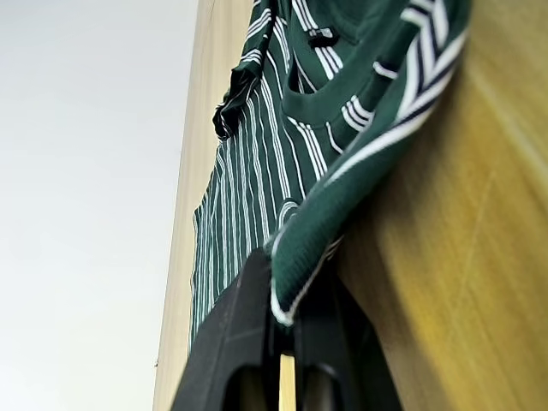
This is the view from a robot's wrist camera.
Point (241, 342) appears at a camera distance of 2.2 in.
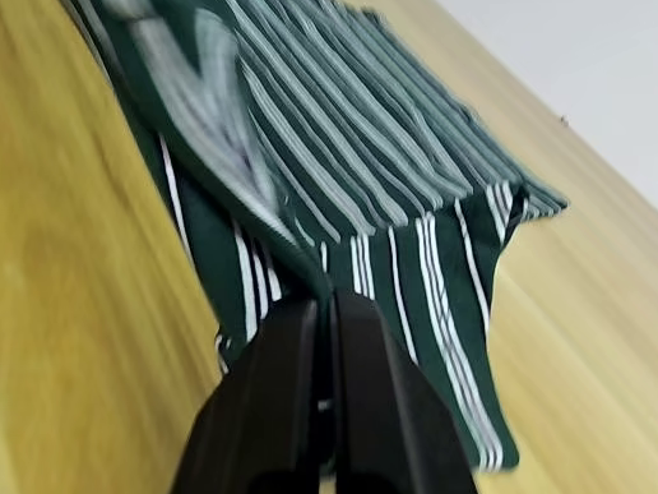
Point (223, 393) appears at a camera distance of 2.5 in.
